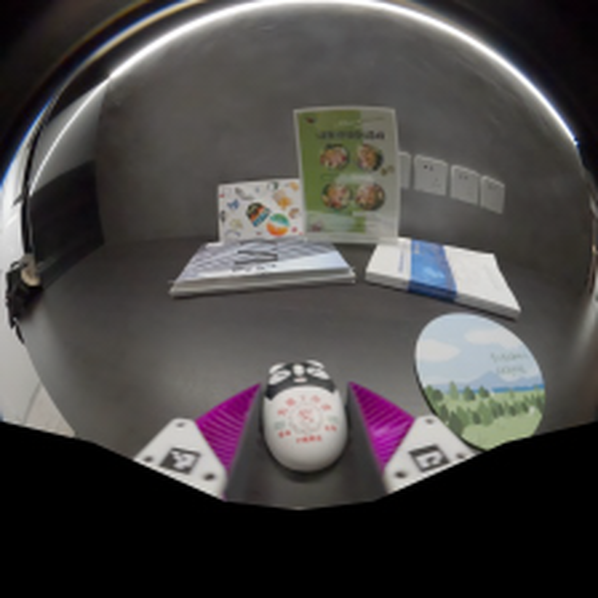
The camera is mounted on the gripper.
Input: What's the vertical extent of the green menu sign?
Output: It's 31.3 cm tall.
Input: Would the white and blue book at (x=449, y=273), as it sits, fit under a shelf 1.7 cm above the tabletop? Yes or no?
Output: no
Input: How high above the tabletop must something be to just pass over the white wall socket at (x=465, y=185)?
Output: It reaches 23.1 cm.
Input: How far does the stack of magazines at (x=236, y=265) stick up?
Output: It stands 2.3 cm high.
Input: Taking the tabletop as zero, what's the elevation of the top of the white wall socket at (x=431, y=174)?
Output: It reaches 23.6 cm.
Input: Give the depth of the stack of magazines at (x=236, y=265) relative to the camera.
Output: Roughly 41.4 cm from the viewpoint.
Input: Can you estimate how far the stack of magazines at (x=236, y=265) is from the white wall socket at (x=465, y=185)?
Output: Best guess: 58.5 cm.
